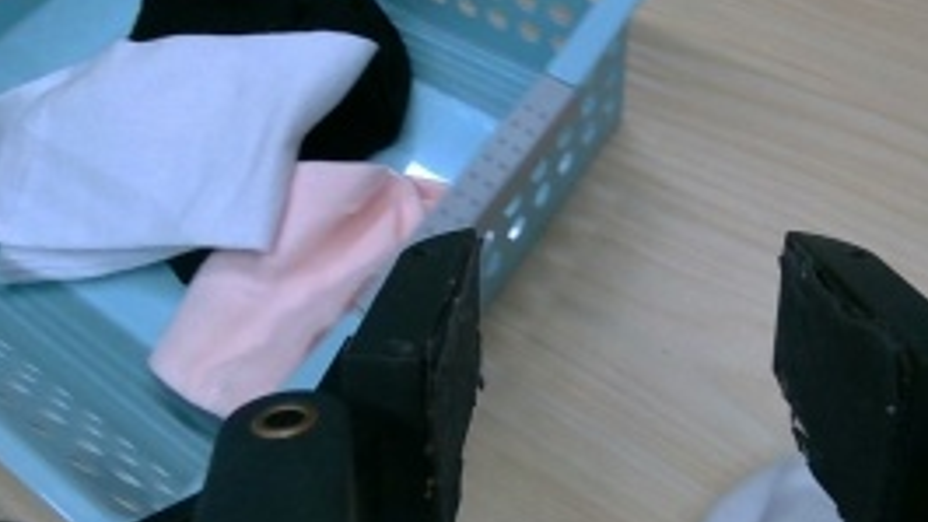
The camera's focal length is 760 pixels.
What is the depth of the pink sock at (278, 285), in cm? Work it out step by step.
Physical span: about 9.4 cm
Edges: (179, 395), (384, 170)
Apparent span = sqrt((384 - 179)^2 + (395 - 170)^2) = 304 px
Depth = focal length * physical span / apparent span = 760 * 9.4 / 304 = 23.5 cm
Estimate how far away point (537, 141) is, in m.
0.191
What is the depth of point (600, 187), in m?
0.280
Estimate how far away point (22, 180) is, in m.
0.273
